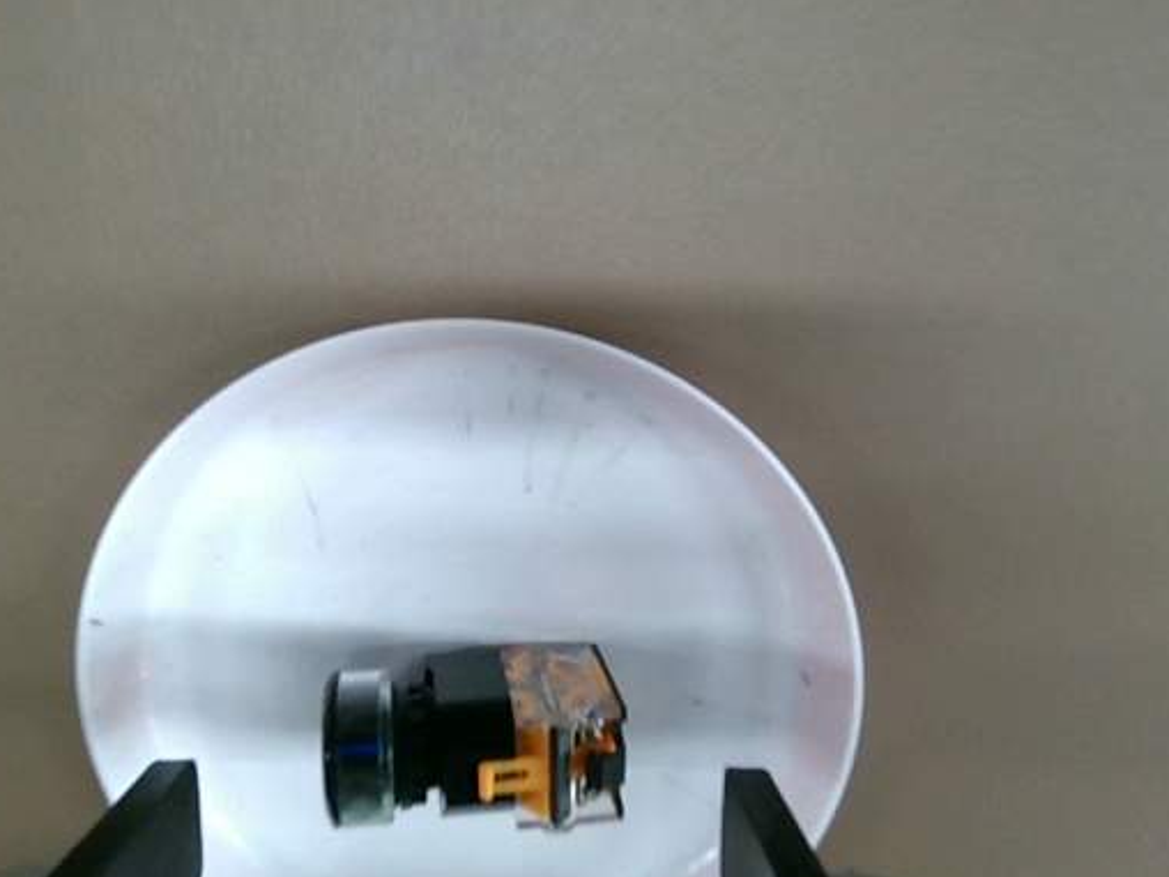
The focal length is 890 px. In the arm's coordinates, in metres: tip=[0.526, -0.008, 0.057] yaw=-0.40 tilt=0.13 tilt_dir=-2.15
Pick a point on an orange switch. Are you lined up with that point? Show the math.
Orange switch: at (475, 742)
Going straight down, the gripper lands at: (481, 691)
Offset right in the picture ≈ -0.001 m
Offset up in the picture ≈ -0.009 m
Picture right, in the arm's axes = (cos(yaw), sin(yaw)) = (cos(-0.40), sin(-0.40)) = (0.921, -0.389)
Picture up, in the arm's axes = (-sin(yaw), cos(yaw)) = (0.389, 0.921)
Move = offset right * picture right + offset up * picture up = -0.001 * (0.921, -0.389) + (-0.009) * (0.389, 0.921) = (-0.004, -0.008) m
Target = tip + move = (0.526, -0.008) + (-0.004, -0.008) = (0.522, -0.016) m
Length of the move = sqrt((-0.004)^2 + (-0.008)^2) = 0.009 m
Lined up (within 0.02 m)? 0.009 < 0.02, so yes
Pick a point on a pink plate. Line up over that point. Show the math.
Pink plate: at (477, 530)
Going straight down, the gripper lands at: (481, 691)
Offset right in the picture ≈ -0.002 m
Offset up in the picture ≈ 0.030 m
Picture right, in the arm's axes = (cos(yaw), sin(yaw)) = (cos(-0.40), sin(-0.40)) = (0.921, -0.389)
Picture up, in the arm's axes = (-sin(yaw), cos(yaw)) = (0.389, 0.921)
Move = offset right * picture right + offset up * picture up = -0.002 * (0.921, -0.389) + 0.030 * (0.389, 0.921) = (0.010, 0.028) m
Target = tip + move = (0.526, -0.008) + (0.010, 0.028) = (0.536, 0.020) m
Length of the move = sqrt(0.010^2 + 0.028^2) = 0.030 m
Already lined up (within 0.02 m)? 0.030 >= 0.02, so no
